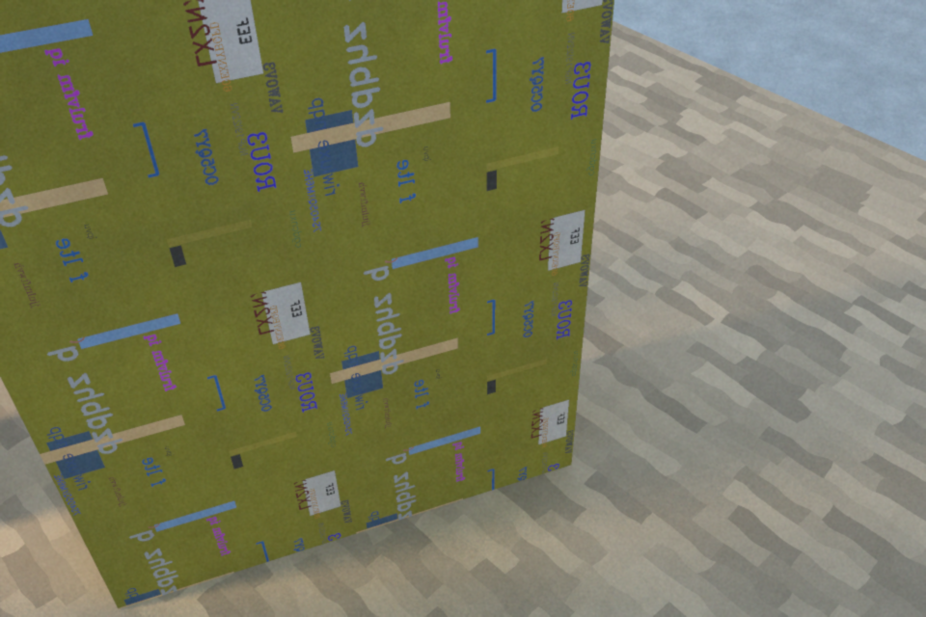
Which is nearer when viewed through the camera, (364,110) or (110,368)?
(364,110)

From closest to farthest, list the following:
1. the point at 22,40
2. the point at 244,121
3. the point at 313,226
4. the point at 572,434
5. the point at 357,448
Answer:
the point at 22,40
the point at 244,121
the point at 313,226
the point at 357,448
the point at 572,434

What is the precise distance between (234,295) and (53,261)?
0.186 feet

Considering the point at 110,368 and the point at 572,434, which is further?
the point at 572,434

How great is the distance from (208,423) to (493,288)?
113 millimetres

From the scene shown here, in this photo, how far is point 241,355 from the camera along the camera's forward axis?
34.5 centimetres

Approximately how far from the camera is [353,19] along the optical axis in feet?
0.908

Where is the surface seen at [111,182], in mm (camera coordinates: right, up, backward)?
(-99, 35, -284)

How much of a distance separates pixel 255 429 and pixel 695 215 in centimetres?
32.2

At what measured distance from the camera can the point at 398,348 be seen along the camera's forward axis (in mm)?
371

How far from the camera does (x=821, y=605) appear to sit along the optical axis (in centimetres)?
41.1

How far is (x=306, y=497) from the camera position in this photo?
0.410 m

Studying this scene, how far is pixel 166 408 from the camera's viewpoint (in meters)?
0.349

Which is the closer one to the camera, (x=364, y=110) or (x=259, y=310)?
(x=364, y=110)

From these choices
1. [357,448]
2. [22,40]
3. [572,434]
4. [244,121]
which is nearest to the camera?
[22,40]

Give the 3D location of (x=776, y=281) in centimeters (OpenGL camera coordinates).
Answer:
(17.1, 1.5, -55.0)

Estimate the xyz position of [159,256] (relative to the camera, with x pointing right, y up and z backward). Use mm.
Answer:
(-92, 16, -306)

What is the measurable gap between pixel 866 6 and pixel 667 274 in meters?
1.772

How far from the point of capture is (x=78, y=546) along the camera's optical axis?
43.8 centimetres

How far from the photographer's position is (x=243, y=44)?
0.270 metres

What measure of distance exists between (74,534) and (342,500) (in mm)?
124

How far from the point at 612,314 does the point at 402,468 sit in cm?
16.7

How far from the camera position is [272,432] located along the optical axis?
0.377 meters
